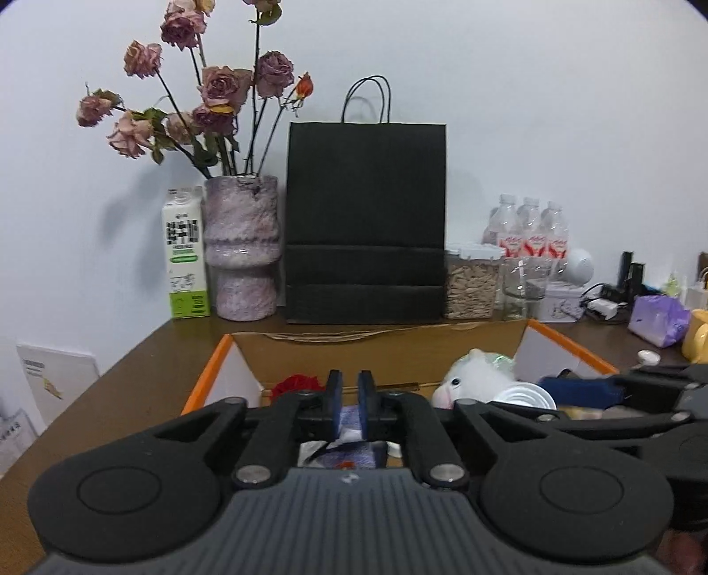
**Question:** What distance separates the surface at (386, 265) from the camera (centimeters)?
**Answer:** 52.4

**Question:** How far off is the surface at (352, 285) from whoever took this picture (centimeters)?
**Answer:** 52.9

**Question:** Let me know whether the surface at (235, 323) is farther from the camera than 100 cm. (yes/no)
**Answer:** No.

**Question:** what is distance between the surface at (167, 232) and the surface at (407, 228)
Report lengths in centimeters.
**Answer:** 40.9

